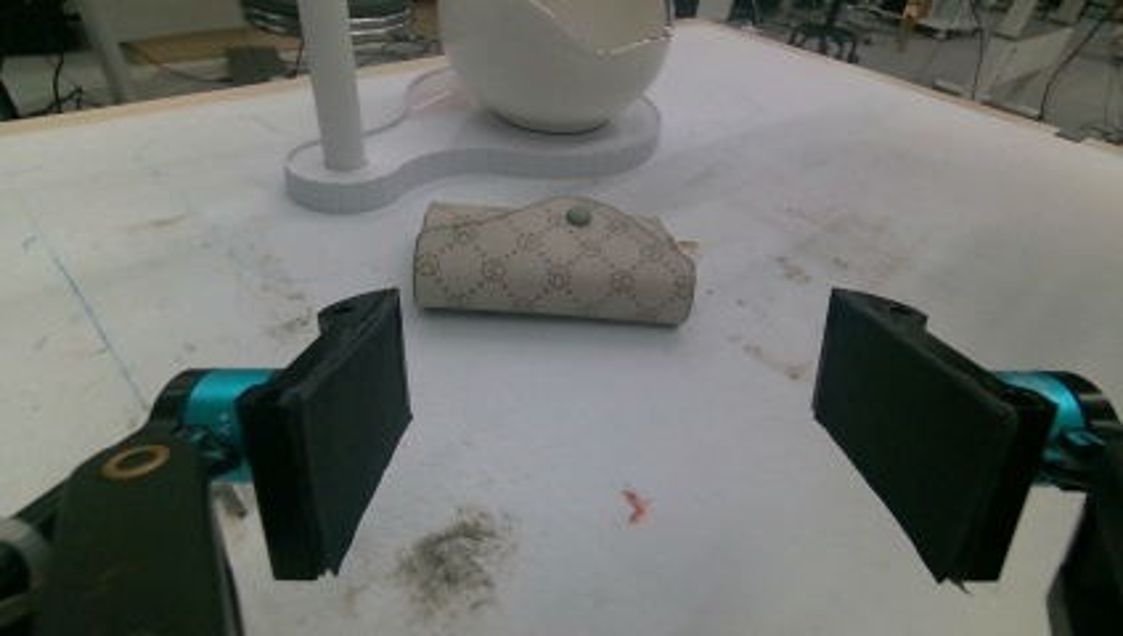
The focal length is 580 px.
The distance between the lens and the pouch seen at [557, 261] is 22.1 centimeters.
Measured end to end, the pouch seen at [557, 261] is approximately 10.7 centimeters.
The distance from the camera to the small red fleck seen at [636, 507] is 17.3 centimeters.
